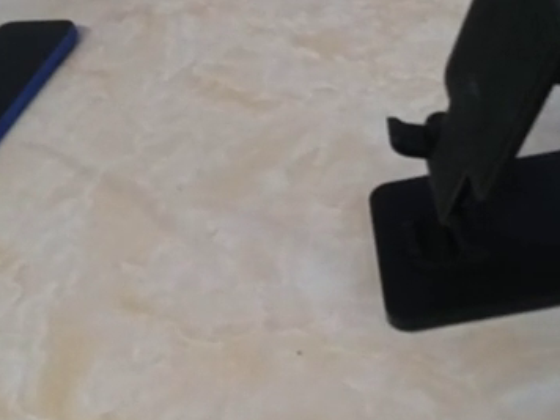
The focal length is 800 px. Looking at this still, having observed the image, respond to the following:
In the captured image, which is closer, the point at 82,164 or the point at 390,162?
the point at 390,162

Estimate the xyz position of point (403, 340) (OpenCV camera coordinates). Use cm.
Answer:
(4.5, 4.8, 29.0)

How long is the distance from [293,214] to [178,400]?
96mm

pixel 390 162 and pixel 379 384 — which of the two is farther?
pixel 390 162

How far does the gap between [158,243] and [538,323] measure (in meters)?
0.17

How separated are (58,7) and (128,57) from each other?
103 millimetres

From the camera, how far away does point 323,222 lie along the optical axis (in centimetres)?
33.8

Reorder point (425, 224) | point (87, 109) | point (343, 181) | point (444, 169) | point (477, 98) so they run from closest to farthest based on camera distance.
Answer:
point (477, 98), point (444, 169), point (425, 224), point (343, 181), point (87, 109)

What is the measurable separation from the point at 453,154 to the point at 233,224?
115mm

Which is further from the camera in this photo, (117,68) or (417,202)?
(117,68)

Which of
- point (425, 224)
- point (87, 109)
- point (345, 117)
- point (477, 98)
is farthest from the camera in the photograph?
point (87, 109)

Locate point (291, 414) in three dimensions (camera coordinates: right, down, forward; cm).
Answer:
(0.4, 7.3, 28.0)

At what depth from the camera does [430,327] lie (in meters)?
0.29

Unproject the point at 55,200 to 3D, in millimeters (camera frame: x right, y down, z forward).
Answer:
(-112, -5, 392)

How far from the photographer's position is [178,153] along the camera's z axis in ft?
1.29

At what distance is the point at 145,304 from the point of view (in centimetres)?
33.1

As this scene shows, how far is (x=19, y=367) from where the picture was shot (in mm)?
324

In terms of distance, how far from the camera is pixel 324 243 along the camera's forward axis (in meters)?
0.33

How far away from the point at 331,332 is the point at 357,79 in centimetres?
14.8

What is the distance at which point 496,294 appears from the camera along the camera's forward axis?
0.28 m

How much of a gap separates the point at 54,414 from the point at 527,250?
19.4cm

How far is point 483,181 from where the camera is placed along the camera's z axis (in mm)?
242

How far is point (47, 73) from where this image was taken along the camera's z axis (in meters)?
0.47
